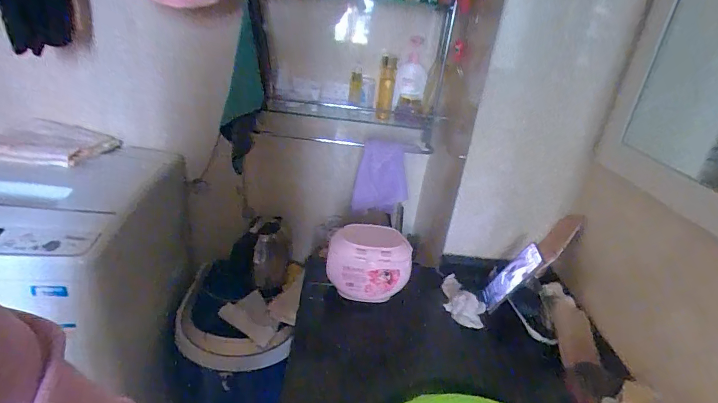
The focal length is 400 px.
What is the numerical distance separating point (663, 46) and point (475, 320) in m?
0.64

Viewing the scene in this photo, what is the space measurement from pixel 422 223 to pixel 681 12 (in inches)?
26.51

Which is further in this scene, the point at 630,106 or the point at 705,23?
the point at 630,106

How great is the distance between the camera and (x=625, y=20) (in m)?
0.70

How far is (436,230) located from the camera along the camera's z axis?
1081 millimetres

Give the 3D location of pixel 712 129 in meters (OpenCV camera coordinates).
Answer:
(0.779, -0.159, 0.888)

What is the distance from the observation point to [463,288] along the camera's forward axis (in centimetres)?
89.2

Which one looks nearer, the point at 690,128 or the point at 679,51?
the point at 679,51

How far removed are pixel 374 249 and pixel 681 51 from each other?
0.70 m

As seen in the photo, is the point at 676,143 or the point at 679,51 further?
the point at 676,143

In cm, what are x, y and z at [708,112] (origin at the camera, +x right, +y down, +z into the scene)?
(74.6, -19.0, 86.0)

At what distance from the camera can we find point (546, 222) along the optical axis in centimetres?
107.3

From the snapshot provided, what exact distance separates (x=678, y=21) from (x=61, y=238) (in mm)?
1233

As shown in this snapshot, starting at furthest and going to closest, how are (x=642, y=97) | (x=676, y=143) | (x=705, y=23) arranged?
(x=676, y=143), (x=642, y=97), (x=705, y=23)

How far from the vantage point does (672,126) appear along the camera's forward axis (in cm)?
88.2

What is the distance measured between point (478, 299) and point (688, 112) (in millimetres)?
591

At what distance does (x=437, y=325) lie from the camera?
2.867 feet

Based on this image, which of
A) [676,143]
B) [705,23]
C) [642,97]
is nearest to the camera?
[705,23]

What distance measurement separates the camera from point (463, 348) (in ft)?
2.81

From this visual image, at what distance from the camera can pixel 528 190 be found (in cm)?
100.4

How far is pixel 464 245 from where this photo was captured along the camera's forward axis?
1.10 m

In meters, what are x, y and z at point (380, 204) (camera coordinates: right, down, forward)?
(0.054, 0.008, 1.022)

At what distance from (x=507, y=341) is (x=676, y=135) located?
59.7cm
